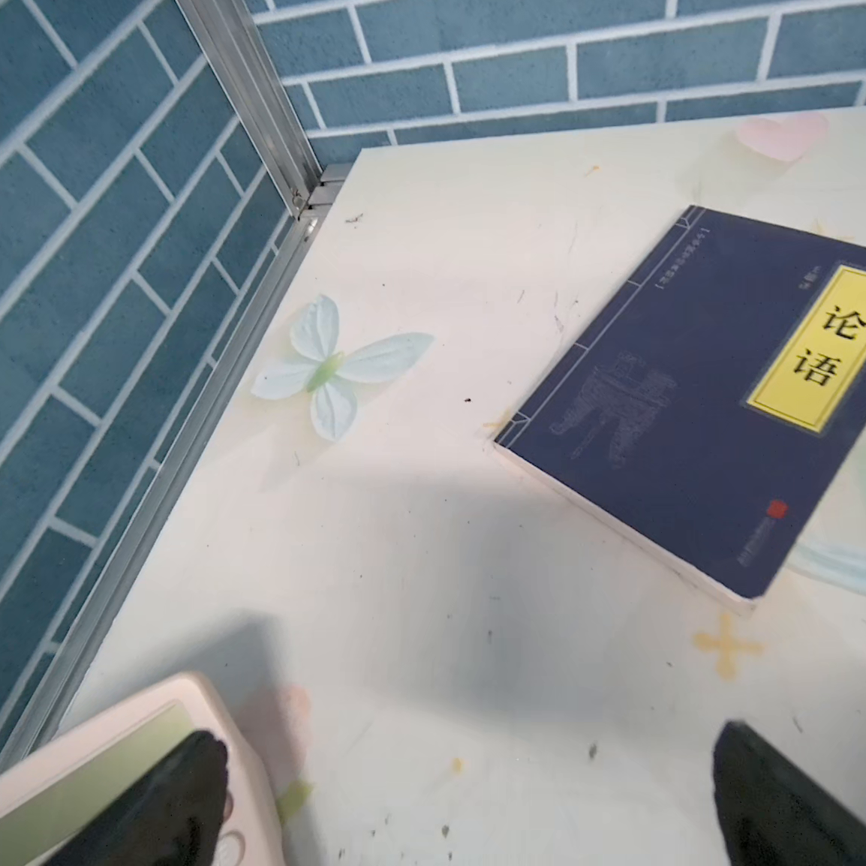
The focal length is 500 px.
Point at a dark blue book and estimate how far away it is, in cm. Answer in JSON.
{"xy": [695, 420], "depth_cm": 22.7}
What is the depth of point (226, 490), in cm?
28.4
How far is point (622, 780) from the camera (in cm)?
17.7
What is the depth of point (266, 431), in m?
0.30
